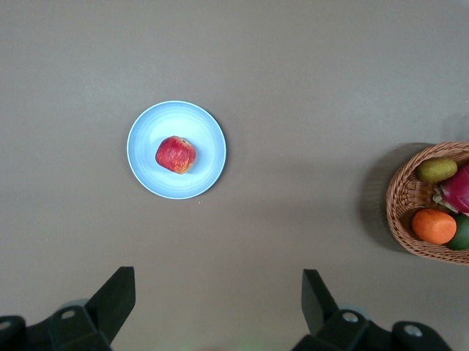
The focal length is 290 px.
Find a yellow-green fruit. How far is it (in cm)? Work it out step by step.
Position in the image: (435, 170)
Edges: (437, 157), (437, 181)
Apparent span = 181 - 157 = 24 px
Actual span ≈ 4.7 cm
Distance = focal length * actual span / apparent span = 290 * 4.7 / 24 = 56.8 cm
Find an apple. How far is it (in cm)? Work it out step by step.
Position in the image: (174, 156)
Edges: (160, 146), (193, 163)
Apparent span = sqrt((193 - 160)^2 + (163 - 146)^2) = 37 px
Actual span ≈ 6.9 cm
Distance = focal length * actual span / apparent span = 290 * 6.9 / 37 = 54.1 cm
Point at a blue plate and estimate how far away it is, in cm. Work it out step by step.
Position in the image: (181, 118)
Edges: (127, 149), (226, 149)
Apparent span = 226 - 127 = 99 px
Actual span ≈ 20.0 cm
Distance = focal length * actual span / apparent span = 290 * 20.0 / 99 = 58.6 cm
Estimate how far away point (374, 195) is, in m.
0.623
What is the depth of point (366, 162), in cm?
61.0
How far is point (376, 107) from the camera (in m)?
0.589
